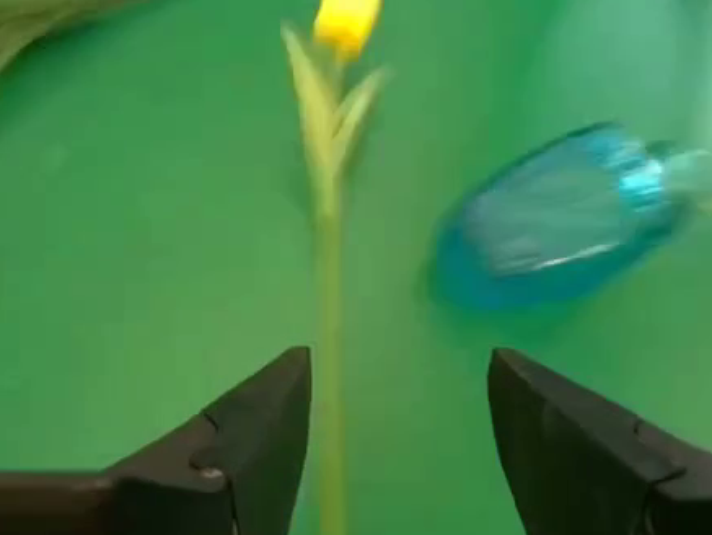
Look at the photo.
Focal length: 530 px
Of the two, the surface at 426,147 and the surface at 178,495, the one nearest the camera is the surface at 178,495.
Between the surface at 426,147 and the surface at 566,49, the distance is seventeen centimetres.
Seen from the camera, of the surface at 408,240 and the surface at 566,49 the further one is the surface at 566,49.
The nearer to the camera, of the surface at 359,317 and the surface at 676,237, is the surface at 359,317.
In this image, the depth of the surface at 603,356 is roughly thirty-one centimetres.
